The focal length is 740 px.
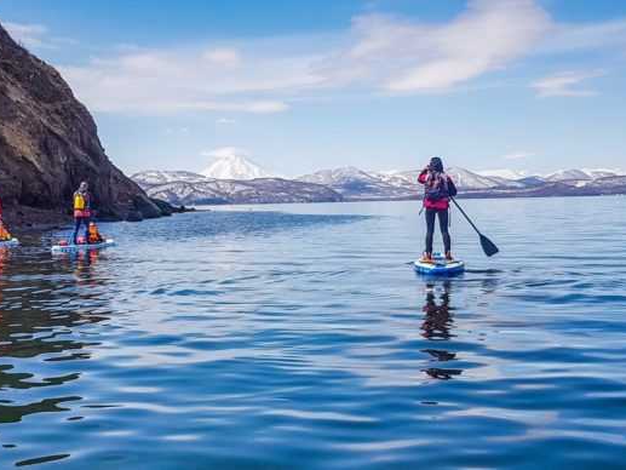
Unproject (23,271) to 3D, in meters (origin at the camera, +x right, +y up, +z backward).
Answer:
(-8.59, -1.10, -21.23)

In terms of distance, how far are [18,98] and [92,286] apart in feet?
202

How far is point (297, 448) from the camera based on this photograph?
574cm

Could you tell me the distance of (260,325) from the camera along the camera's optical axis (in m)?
11.7

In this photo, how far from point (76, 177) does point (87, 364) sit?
72733 mm

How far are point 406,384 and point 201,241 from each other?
31312mm

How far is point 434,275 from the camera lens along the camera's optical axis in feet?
61.6

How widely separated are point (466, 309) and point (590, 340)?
3144 millimetres

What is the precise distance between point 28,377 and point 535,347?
6317 mm

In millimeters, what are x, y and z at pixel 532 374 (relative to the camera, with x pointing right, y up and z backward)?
(2358, -1516, -8240)

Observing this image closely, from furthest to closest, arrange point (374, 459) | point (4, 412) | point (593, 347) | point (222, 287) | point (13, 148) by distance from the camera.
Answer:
point (13, 148), point (222, 287), point (593, 347), point (4, 412), point (374, 459)

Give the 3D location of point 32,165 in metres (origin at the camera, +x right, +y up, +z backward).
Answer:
(-26.33, 6.53, -67.09)

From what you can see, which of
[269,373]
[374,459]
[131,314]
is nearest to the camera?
[374,459]

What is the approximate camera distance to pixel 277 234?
4674 cm

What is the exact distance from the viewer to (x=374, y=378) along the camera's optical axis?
8.06 m

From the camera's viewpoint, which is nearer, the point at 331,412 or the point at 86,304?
the point at 331,412

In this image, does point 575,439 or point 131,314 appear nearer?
point 575,439

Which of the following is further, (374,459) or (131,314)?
(131,314)

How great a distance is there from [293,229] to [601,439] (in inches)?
1905

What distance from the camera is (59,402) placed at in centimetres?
701

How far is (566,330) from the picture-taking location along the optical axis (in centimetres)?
1112

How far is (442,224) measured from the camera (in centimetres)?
2006

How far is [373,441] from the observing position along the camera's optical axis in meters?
5.95
